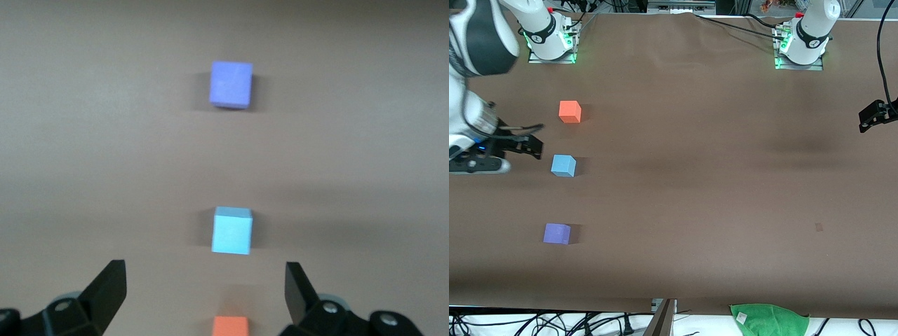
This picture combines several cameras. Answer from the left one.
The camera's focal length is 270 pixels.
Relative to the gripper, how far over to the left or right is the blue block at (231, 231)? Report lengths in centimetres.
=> Right by 2.2 cm.
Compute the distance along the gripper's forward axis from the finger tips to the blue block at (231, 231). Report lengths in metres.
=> 0.261 m.
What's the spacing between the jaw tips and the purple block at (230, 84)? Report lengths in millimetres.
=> 309 mm.
